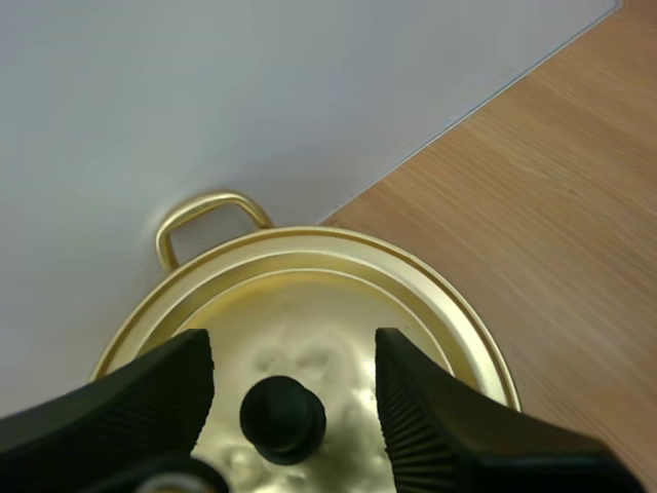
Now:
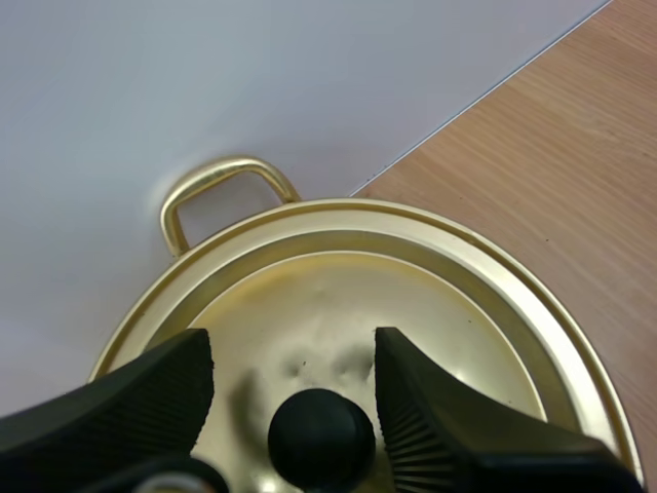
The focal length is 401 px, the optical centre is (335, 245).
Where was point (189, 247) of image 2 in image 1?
[179, 264]
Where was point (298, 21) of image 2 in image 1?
[273, 85]
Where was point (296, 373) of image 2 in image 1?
[265, 367]
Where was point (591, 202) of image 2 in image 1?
[526, 231]
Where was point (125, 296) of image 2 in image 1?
[119, 306]
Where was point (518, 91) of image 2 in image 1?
[469, 133]
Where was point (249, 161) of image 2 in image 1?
[231, 195]
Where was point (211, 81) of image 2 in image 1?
[202, 132]
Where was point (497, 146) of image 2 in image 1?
[449, 180]
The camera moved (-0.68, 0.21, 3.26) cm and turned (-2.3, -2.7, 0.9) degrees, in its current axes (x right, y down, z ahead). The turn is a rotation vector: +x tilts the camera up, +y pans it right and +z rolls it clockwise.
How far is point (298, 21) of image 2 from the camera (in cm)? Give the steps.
Same point in image 1: (273, 85)
Lens distortion: small
Without the rotation = (273, 85) rotated by (2.3, 2.7, -0.9) degrees = (289, 68)
Parallax in y = 68 − 21 = 47 px
Pixels from centre = 68 − 245 = -177 px
Depth = (focal length × move down − pixels from centre × move ahead) / parallax = (401 × 0.21 − (-177) × 3.26) / 47 = (84.21 − (-577.02)) / 47 = 661.23 / 47 = 14.1 cm
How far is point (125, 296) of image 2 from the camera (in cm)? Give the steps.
Same point in image 1: (119, 306)
Lens distortion: small
Without the rotation = (119, 306) rotated by (2.3, 2.7, -0.9) degrees = (145, 292)
Parallax in x = 145 − 125 = 20 px
Pixels from centre = 145 − 335 = -190 px
Depth = (focal length × move right − pixels from centre × move ahead) / parallax = (401 × (-0.68) − (-190) × 3.26) / 20 = (-272.68 − (-619.4)) / 20 = 346.72 / 20 = 17.3 cm
